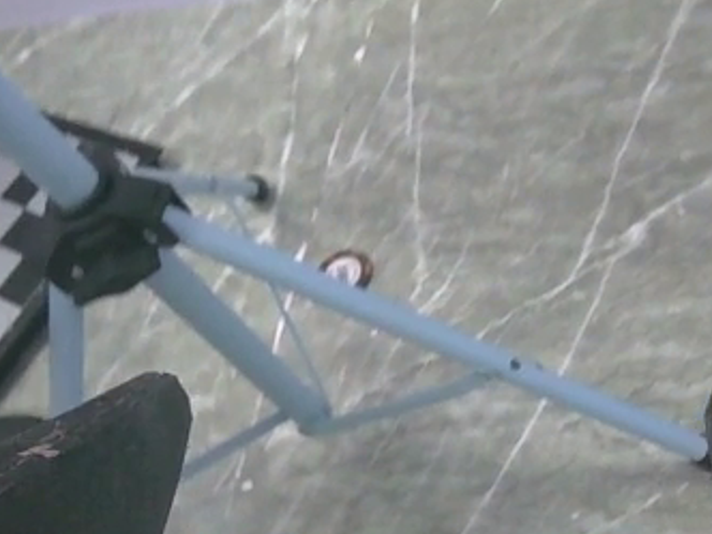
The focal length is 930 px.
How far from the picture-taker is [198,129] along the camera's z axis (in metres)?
0.775

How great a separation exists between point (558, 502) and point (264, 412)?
7.87 inches

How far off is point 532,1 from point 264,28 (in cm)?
23.7

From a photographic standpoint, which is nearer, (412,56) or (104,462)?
(104,462)

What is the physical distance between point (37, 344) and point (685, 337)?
460mm

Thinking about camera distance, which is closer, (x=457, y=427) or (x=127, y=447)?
(x=127, y=447)

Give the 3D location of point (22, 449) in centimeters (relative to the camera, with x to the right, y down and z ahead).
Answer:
(-3.8, 2.1, 11.2)

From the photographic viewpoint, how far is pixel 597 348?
531 mm

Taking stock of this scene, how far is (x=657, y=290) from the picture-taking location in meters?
0.535

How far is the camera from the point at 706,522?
17.85 inches

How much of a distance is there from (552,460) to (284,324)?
212mm

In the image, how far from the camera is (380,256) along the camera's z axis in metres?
0.630

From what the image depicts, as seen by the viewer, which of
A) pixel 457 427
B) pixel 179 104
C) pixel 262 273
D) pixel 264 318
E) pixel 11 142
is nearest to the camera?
pixel 11 142

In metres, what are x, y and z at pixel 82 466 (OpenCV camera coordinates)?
(-0.033, 0.024, 0.118)

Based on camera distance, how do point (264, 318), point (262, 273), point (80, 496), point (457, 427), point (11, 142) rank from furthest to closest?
point (264, 318) > point (457, 427) > point (262, 273) > point (11, 142) > point (80, 496)

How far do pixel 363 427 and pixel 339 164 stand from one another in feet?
0.711

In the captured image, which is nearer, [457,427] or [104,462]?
[104,462]

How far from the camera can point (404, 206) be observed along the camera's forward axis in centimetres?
64.6

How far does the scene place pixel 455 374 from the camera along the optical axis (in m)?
0.558

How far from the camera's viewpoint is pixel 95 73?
0.872 meters

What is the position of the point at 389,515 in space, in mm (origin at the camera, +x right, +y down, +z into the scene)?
(20, 141, 526)

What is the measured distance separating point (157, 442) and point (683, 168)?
50.0cm

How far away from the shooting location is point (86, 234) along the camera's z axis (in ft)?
1.188
